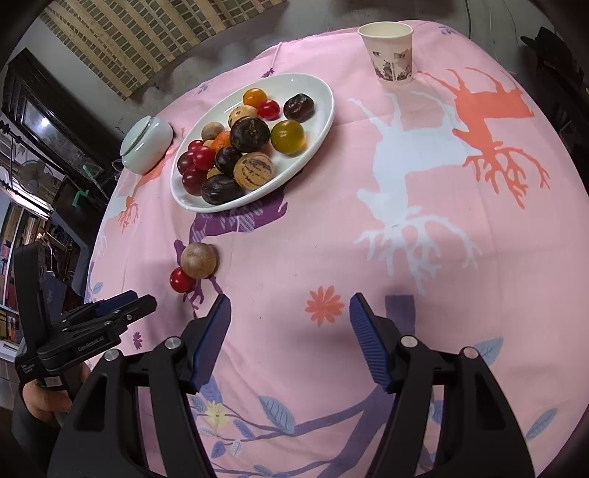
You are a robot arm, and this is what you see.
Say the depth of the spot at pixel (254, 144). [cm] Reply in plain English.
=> 22.3 cm from the camera.
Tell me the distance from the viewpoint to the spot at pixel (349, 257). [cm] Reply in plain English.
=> The depth is 18.9 cm.
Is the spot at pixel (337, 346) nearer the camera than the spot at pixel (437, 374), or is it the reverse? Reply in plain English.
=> It's the spot at pixel (437, 374).
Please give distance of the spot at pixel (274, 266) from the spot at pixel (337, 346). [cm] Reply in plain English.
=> roughly 9.4 cm
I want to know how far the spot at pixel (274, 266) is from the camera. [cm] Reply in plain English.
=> Maybe 21.4 cm.
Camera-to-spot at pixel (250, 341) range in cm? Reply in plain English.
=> Around 19.6 cm.
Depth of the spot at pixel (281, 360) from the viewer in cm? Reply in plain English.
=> The depth is 17.9 cm.
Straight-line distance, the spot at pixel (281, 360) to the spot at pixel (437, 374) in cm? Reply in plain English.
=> Just about 14.5 cm.
